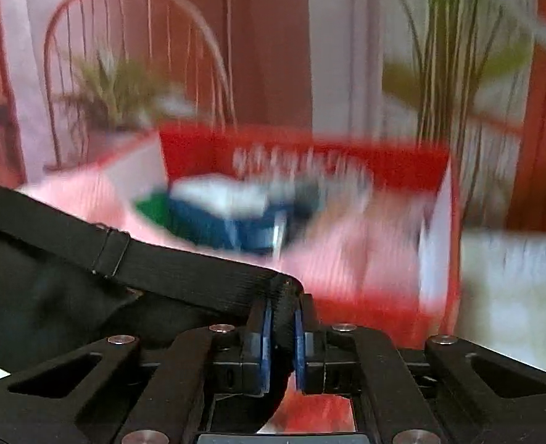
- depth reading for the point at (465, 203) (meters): 0.602
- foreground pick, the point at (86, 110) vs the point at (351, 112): point at (351, 112)
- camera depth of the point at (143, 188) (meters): 0.468
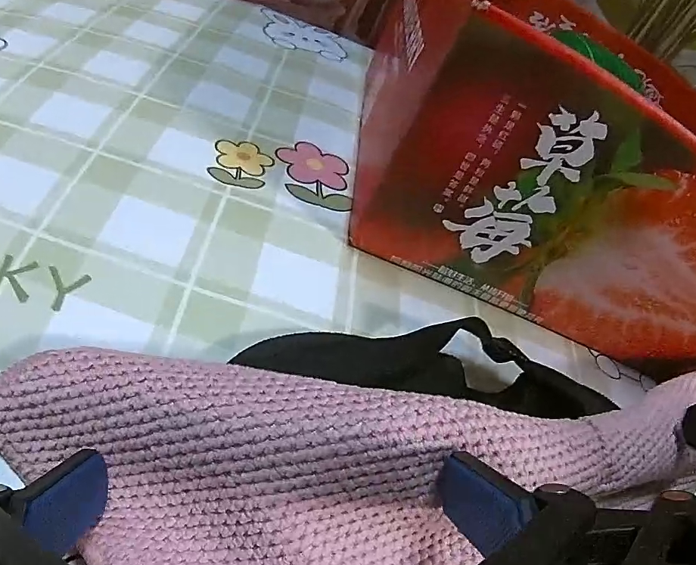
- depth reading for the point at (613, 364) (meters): 0.283
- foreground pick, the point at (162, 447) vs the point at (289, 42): point at (162, 447)
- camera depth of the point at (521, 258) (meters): 0.248
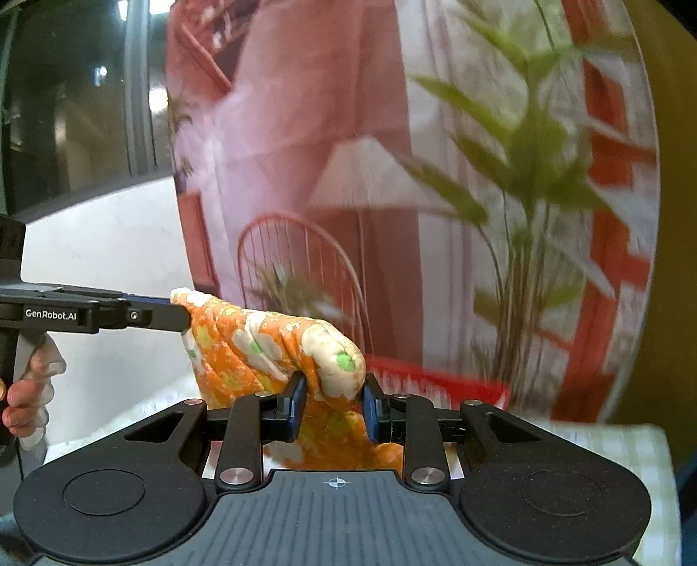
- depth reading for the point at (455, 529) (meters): 0.042
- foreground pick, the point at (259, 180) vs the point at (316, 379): point at (316, 379)
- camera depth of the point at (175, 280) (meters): 1.183
